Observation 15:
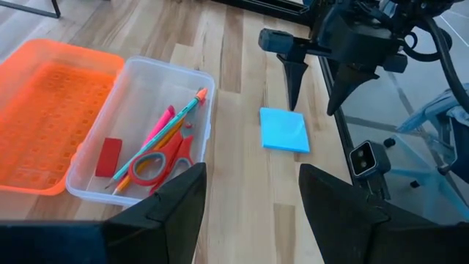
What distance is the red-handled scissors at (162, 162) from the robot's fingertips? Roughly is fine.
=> 20 cm.
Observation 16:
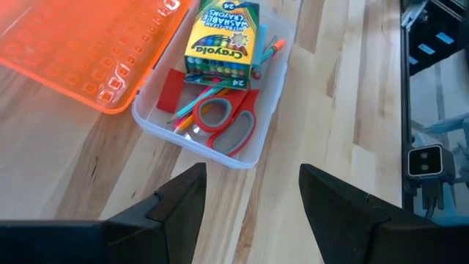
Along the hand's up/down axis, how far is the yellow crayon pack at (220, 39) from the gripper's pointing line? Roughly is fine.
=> 6 cm up.
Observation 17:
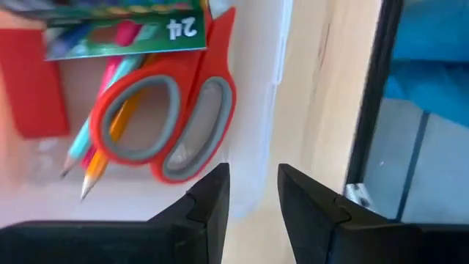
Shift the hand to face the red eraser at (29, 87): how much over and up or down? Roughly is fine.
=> 11 cm to the left, 4 cm up.
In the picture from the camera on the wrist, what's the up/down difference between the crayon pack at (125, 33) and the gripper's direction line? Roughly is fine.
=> 6 cm up.
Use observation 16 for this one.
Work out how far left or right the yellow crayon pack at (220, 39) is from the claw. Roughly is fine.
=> 3 cm to the left.
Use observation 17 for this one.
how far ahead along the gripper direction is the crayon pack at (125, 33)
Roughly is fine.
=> 2 cm.
